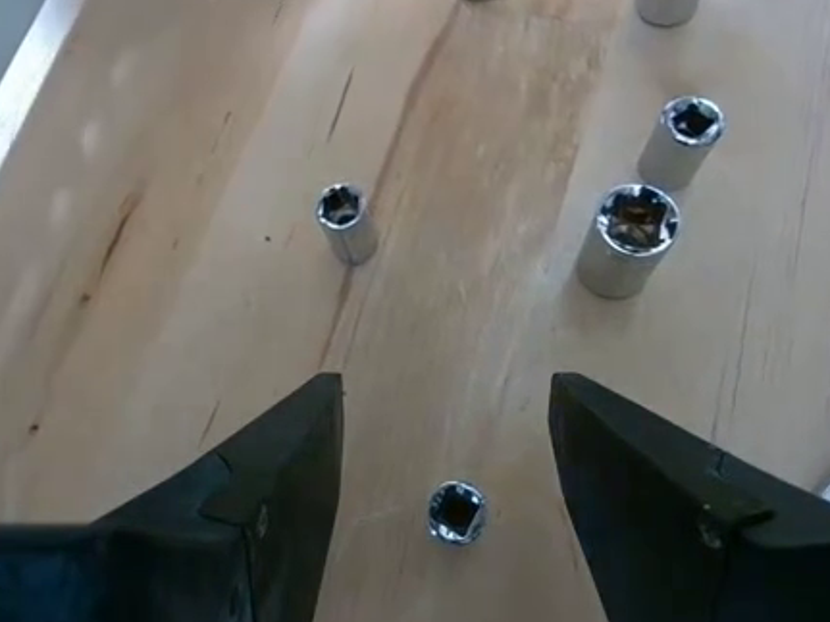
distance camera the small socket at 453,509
4.6 in
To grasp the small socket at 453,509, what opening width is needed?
0.4 in
